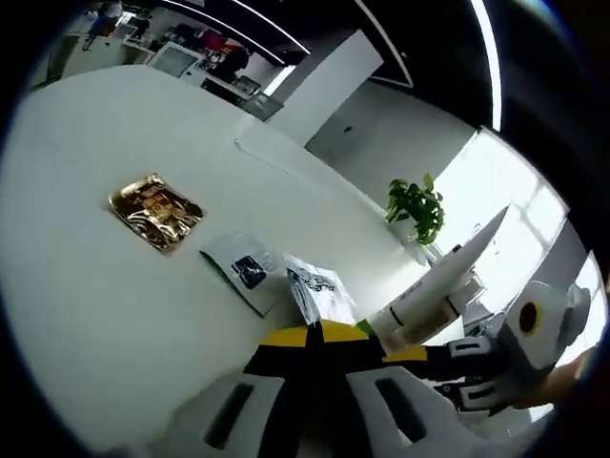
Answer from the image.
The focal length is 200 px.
Question: Looking at this photo, what's the depth of the point at (212,77)? [inches] Return JSON.
Answer: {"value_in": 65.0}

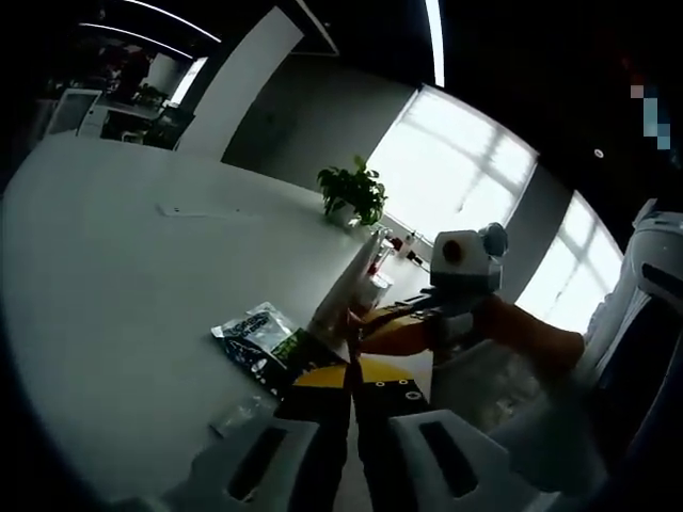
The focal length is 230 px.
Question: Looking at this photo, what's the depth of the point at (242,171)? [inches] Return JSON.
Answer: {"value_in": 41.1}

